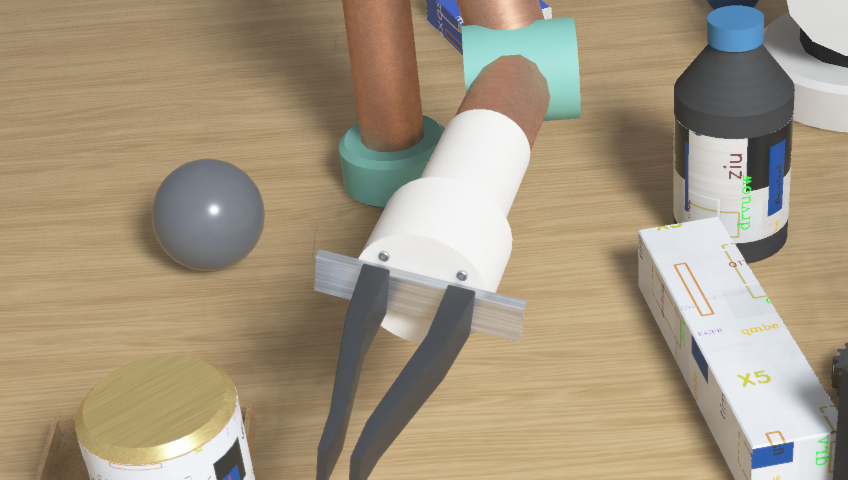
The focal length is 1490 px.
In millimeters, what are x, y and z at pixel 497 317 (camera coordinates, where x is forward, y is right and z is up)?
(620, 31, -32)

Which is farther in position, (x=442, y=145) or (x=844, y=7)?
(x=844, y=7)

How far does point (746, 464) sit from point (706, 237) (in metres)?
0.163

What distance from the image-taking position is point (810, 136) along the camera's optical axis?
3.148 ft

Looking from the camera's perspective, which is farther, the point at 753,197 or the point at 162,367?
the point at 753,197

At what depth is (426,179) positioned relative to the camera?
2.125 feet

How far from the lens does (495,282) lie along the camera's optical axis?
63.3 centimetres

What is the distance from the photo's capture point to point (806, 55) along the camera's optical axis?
0.977 m

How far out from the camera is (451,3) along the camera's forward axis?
111.1cm

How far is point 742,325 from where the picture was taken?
0.741 m

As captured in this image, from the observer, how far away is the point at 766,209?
2.734ft

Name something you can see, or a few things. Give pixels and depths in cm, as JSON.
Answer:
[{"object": "bottle", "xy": [735, 135], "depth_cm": 80.4}]

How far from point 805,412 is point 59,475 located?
1.202 feet

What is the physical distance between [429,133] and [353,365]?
37.9cm

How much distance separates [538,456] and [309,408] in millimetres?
127

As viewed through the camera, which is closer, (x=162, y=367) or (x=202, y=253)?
(x=162, y=367)

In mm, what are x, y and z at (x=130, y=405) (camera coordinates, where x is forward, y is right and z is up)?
(601, -118, -67)

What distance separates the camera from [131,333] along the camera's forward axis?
85.0 cm
